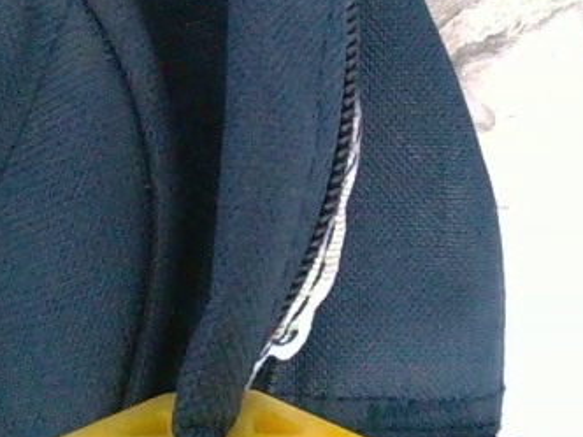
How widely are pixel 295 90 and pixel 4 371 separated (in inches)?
2.73

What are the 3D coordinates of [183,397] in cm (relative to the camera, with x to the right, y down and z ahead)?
(-1.3, 2.1, 8.0)

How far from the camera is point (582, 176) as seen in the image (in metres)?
0.15

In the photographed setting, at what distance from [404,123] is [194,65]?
0.04 m

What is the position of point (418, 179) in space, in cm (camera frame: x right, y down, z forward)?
(2.2, -0.7, 12.3)

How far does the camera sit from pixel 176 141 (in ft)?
0.38

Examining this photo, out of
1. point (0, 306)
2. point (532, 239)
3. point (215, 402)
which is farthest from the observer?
point (532, 239)

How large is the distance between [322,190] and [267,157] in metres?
0.01

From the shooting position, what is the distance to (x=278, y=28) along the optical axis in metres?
0.08

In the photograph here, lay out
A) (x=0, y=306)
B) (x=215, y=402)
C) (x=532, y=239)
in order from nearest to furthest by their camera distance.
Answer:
(x=215, y=402) → (x=0, y=306) → (x=532, y=239)

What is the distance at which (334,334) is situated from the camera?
12.3 cm

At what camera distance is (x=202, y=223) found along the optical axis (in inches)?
4.74

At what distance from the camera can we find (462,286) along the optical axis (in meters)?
0.13

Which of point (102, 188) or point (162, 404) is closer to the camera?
point (162, 404)

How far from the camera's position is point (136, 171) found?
4.38 inches

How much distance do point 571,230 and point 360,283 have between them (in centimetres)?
5.7

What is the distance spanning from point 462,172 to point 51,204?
0.233 feet

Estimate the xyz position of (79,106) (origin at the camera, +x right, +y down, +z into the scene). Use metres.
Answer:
(-0.034, -0.018, 0.106)

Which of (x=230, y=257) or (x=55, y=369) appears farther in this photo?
(x=55, y=369)

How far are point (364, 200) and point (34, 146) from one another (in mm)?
56

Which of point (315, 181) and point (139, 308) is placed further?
point (139, 308)

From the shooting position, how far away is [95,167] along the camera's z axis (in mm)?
108

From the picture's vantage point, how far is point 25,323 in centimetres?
11.0
